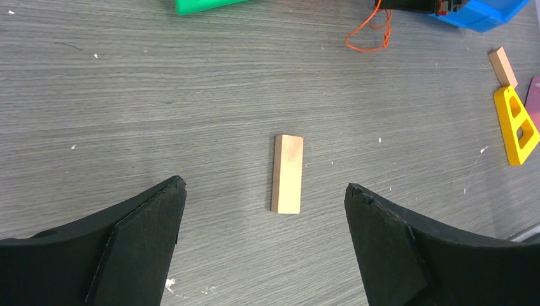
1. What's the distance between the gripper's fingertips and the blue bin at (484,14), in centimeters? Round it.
43 cm
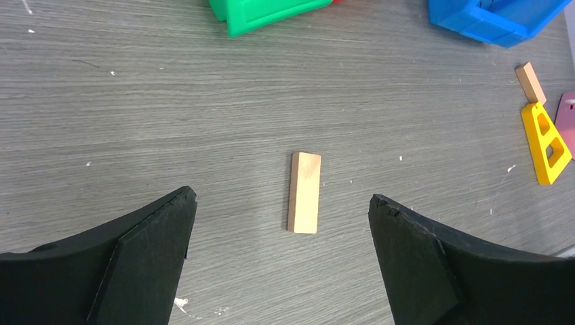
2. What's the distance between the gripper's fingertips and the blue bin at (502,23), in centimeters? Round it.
42 cm
